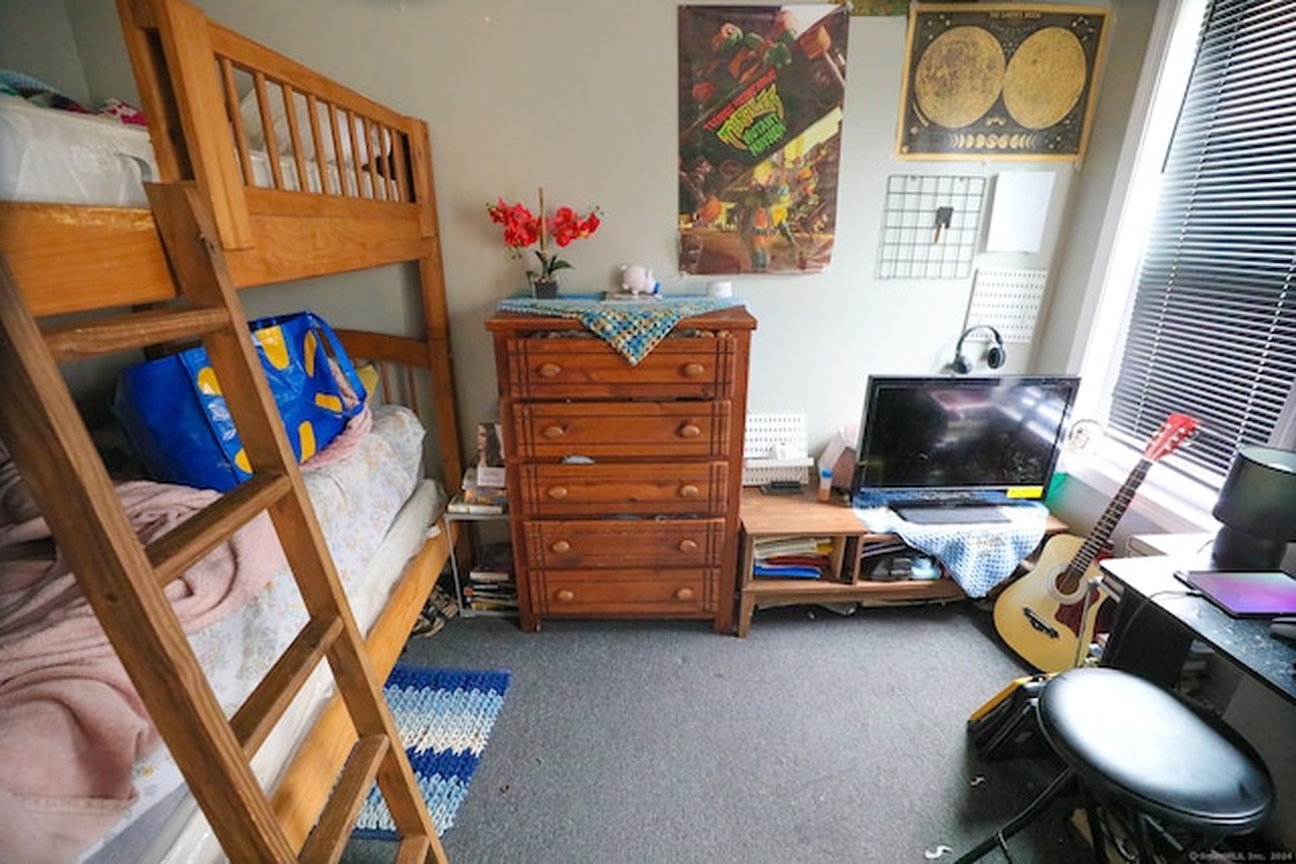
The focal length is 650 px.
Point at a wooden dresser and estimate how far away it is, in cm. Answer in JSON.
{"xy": [624, 466], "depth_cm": 204.0}
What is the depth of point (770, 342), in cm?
245.0
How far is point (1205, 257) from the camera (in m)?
1.980
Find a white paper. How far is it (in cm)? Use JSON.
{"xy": [1019, 211], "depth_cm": 230.0}
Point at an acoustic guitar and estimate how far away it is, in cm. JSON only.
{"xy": [1072, 575], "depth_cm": 209.1}
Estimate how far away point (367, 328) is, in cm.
242.8
